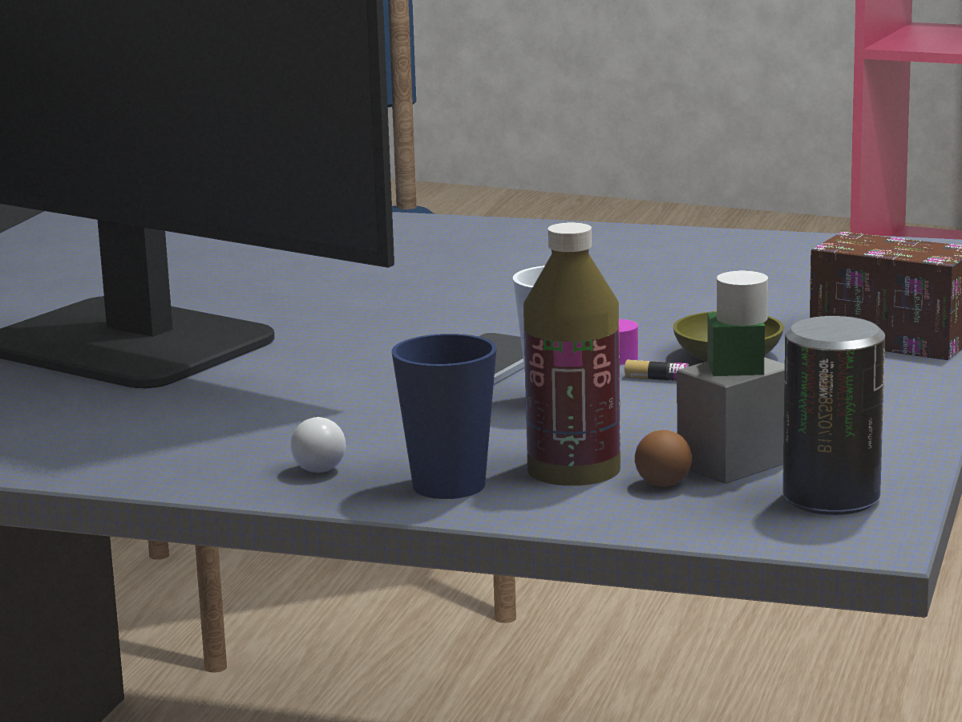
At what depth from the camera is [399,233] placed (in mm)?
2208

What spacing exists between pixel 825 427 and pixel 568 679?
1241 mm

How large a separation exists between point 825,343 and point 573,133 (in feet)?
11.686

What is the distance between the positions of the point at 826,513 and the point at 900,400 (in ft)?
0.811

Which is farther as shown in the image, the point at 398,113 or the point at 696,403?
the point at 398,113

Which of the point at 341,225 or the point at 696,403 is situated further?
the point at 341,225

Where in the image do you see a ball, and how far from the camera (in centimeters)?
(317, 444), 153.7 centimeters

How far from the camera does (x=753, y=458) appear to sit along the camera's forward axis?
1.526 meters

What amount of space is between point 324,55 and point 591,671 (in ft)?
3.913

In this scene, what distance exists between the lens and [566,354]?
1491mm

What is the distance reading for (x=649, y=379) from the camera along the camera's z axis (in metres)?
1.738

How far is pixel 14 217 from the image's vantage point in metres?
2.281

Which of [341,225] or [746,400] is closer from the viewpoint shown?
[746,400]

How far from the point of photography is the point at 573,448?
1.511m

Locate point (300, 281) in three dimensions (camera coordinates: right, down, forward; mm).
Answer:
(-171, -75, 2044)

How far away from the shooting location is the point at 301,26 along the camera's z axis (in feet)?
5.425

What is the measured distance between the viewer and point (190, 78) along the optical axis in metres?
1.735

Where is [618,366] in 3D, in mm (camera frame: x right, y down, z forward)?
(96, 4, 1519)

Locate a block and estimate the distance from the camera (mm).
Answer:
(731, 420), 1503 mm
